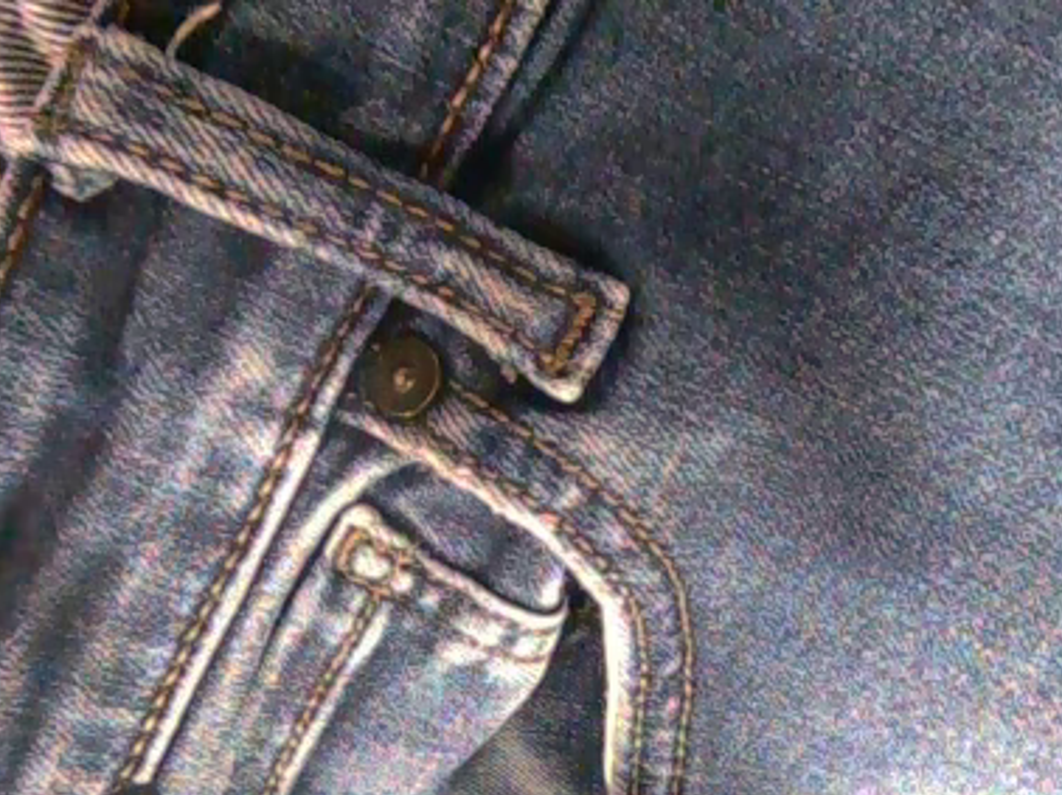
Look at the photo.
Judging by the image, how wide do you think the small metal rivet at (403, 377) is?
Around 0.010 m across.
